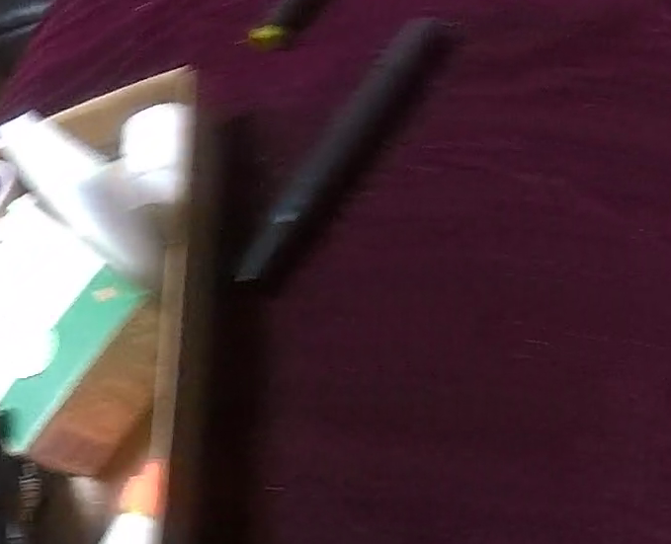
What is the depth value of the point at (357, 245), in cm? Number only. 22.5
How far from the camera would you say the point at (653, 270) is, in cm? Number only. 18.1
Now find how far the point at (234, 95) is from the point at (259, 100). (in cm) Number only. 1.6
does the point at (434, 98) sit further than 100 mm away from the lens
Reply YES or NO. YES
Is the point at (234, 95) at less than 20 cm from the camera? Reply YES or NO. NO
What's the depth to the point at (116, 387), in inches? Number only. 7.8
